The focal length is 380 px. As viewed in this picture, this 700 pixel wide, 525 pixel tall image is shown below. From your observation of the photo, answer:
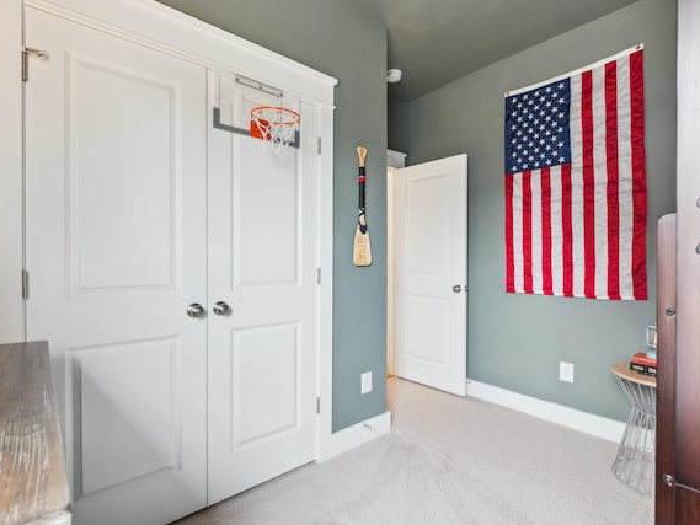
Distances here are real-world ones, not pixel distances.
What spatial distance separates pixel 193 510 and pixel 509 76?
3416mm

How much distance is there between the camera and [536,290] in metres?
2.78

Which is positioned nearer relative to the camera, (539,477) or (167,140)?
(167,140)

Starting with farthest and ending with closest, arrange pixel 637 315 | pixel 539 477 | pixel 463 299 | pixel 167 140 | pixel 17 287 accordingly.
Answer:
pixel 463 299 > pixel 637 315 > pixel 539 477 > pixel 167 140 > pixel 17 287

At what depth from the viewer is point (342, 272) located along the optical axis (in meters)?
2.27

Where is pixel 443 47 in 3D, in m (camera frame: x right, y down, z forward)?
(0.69, -1.58, 2.79)

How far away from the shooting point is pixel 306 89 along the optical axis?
2.06 meters

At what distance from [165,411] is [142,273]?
1.92ft

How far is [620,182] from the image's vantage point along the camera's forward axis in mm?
2351

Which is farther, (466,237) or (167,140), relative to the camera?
(466,237)

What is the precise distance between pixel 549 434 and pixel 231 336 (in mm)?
2116

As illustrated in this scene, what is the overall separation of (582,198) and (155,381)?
2.69 meters

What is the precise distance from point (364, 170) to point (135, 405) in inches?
66.4

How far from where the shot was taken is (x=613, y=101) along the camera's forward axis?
2.38m

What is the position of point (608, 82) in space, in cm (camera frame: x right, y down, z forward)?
(166, -115, 241)

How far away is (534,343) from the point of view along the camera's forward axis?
111 inches

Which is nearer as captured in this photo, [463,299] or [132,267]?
[132,267]

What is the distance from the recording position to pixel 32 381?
0.84m

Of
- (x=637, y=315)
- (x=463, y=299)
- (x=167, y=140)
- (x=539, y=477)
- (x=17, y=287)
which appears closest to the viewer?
(x=17, y=287)

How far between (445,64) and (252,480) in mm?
3138

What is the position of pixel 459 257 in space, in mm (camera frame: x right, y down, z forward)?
(911, -41, 3153)

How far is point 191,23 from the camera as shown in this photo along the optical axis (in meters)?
1.67

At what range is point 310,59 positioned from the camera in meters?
2.12
